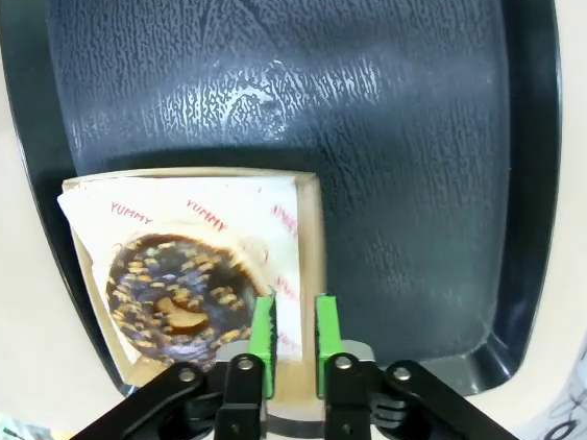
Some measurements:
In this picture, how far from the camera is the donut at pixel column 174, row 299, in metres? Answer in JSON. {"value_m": 0.188}
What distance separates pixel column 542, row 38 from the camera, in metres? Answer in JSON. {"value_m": 0.141}
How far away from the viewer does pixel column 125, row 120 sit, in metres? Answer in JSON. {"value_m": 0.187}
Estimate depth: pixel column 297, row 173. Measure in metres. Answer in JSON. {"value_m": 0.194}
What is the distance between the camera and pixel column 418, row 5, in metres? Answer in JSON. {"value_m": 0.158}
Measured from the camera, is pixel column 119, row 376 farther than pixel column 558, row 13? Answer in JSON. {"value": true}
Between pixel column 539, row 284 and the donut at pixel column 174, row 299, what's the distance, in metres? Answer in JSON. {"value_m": 0.205}
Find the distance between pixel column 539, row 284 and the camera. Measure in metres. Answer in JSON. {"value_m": 0.186}
